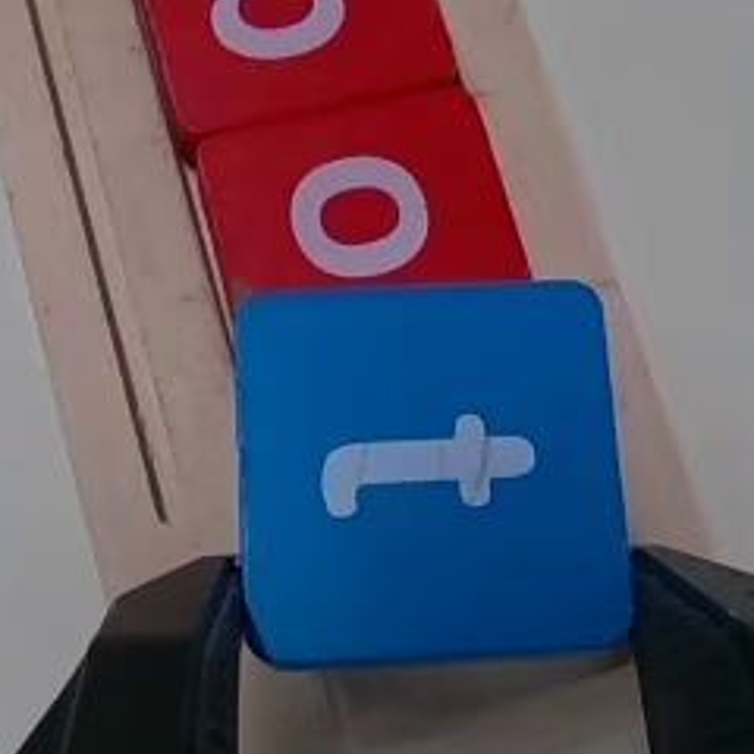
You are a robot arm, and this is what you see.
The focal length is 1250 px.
Prompt: I need the width of the blue block at x=435, y=516.
Response: About 2.9 centimeters.

